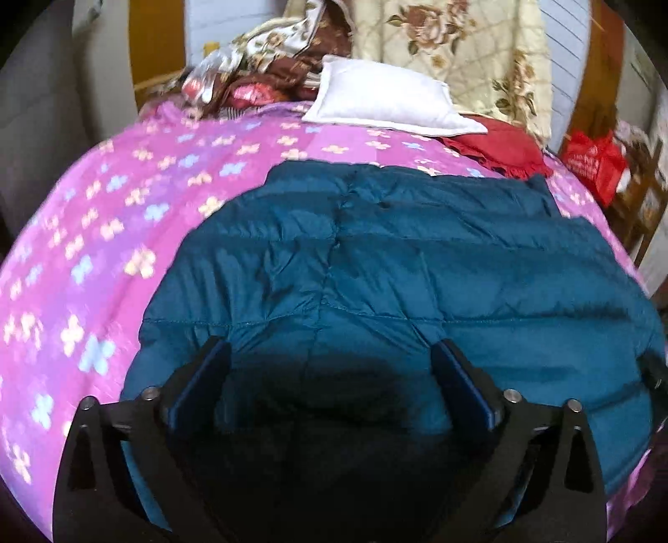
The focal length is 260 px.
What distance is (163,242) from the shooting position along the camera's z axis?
0.23m

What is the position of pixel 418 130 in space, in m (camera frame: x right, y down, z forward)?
(0.201, -0.330, 0.503)

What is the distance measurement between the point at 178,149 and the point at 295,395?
51.0 cm

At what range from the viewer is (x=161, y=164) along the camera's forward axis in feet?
1.17

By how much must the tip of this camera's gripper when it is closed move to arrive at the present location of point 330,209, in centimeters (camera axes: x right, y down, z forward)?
(0.0, -7.7, 3.7)

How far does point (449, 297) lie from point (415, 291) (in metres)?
0.02

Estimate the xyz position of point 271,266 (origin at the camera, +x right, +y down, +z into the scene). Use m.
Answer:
(-0.032, -0.004, 0.136)

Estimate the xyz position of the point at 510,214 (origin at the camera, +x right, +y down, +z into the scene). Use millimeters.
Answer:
(137, -46, 158)

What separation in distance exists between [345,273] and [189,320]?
8.3cm

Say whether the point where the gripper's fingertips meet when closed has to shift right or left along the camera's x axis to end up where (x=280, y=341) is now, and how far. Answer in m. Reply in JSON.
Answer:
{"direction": "left", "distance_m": 0.023}

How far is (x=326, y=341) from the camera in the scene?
114 millimetres

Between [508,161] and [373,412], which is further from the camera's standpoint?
[508,161]

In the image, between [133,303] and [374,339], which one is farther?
[133,303]

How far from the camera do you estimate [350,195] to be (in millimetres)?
186

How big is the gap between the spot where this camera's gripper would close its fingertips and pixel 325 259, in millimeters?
43

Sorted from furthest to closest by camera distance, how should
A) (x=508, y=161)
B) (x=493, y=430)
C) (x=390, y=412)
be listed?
(x=508, y=161) → (x=390, y=412) → (x=493, y=430)

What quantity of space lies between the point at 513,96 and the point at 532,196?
0.79 metres

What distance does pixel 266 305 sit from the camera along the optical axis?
122mm

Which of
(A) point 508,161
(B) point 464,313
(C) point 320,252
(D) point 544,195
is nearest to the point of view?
(B) point 464,313

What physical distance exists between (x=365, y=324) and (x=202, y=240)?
0.358 feet

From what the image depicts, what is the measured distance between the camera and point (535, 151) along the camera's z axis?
1.669 feet

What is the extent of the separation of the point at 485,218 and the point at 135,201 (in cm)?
41.9

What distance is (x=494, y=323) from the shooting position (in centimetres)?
11.4

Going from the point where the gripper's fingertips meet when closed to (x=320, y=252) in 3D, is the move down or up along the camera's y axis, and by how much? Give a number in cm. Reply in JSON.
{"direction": "up", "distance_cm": 4.7}

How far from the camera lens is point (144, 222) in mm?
252

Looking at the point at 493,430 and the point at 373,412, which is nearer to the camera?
the point at 493,430

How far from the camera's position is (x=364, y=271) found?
12.9 cm
